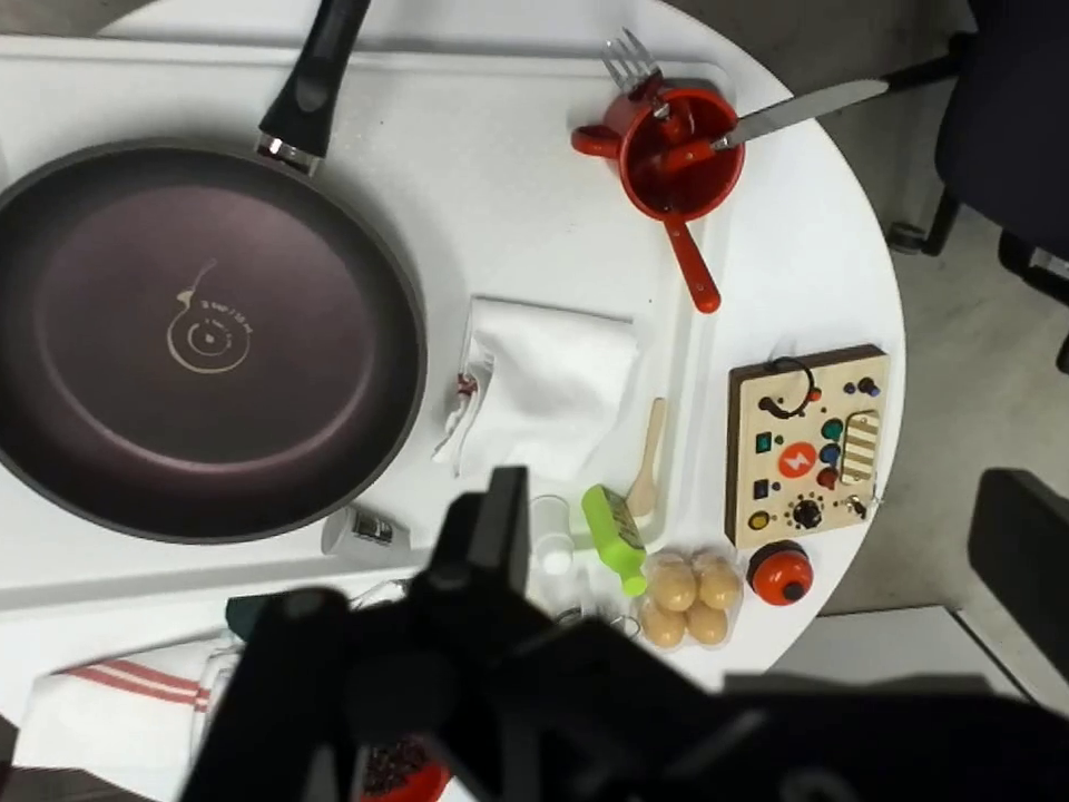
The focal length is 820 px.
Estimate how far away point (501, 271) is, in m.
0.653
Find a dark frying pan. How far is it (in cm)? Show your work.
Position in the image: (186, 383)
Endpoints: (129, 142), (342, 503)
Size in pixels = sqrt((342 - 129)**2 + (503 - 142)**2) = 419 px
Actual size ~ 30.4 cm
Depth = focal length * actual size / size in pixels = 820 * 30.4 / 419 = 59.5 cm
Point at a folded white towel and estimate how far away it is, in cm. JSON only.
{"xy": [561, 380], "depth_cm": 68.1}
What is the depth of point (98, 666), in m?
0.733
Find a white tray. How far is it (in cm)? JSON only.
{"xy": [481, 167], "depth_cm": 61.1}
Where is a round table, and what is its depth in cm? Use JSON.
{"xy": [804, 256], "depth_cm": 71.5}
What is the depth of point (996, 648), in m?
2.308
